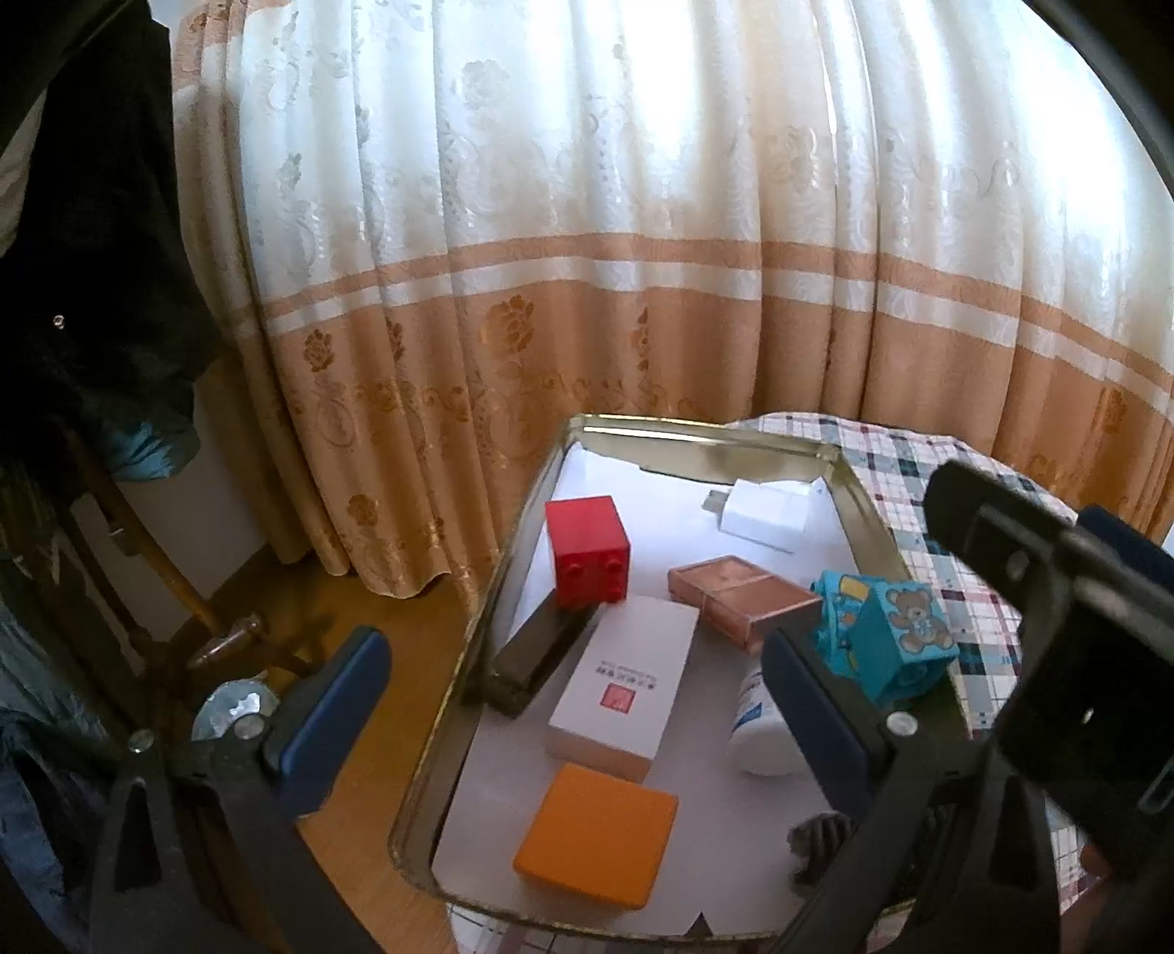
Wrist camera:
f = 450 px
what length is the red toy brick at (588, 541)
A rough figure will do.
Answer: 2 inches
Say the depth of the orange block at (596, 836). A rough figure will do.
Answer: 4 inches
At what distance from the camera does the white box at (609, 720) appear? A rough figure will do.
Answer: 6 inches
